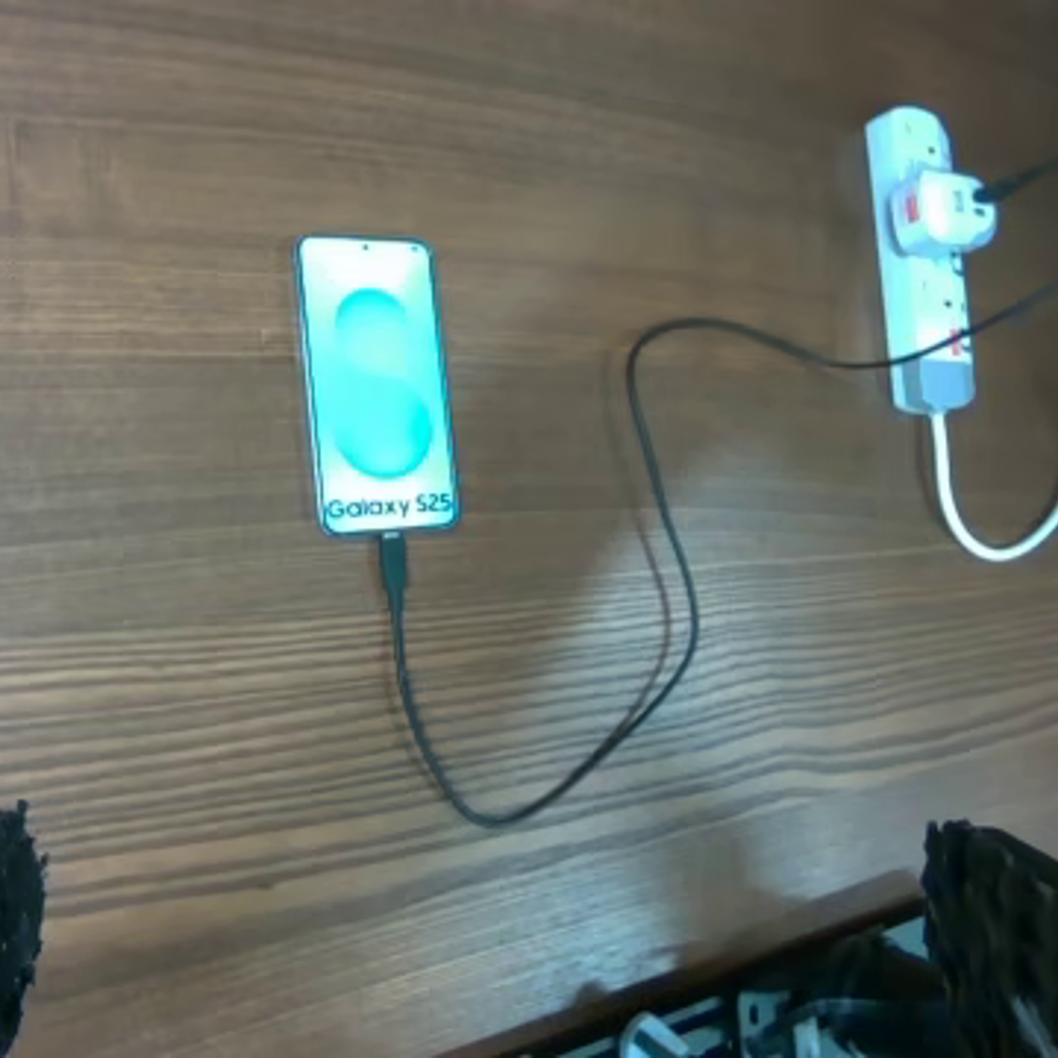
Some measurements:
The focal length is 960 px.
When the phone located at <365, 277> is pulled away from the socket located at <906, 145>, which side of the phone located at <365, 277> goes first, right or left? left
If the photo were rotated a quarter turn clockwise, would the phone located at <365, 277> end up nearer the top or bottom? top
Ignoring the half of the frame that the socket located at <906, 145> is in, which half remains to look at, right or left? left
